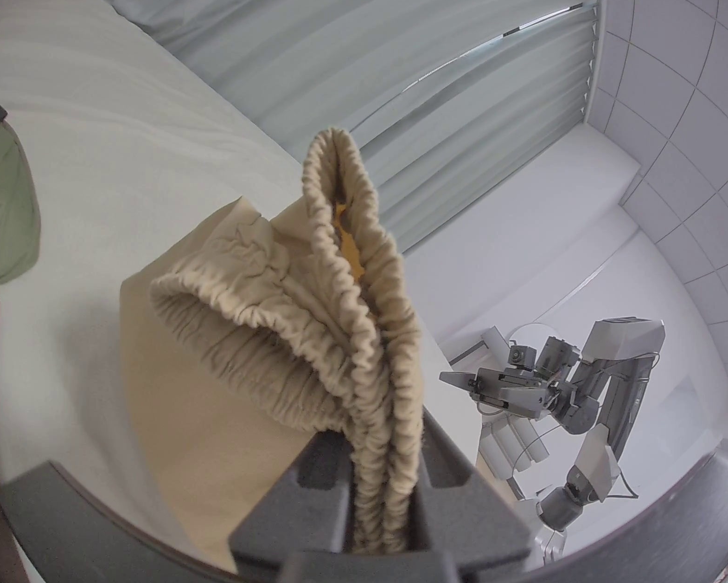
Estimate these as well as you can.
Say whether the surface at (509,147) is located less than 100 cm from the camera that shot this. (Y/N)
N
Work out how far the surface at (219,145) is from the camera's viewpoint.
46 cm
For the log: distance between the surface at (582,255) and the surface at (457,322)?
170 cm
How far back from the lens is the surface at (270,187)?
59 cm
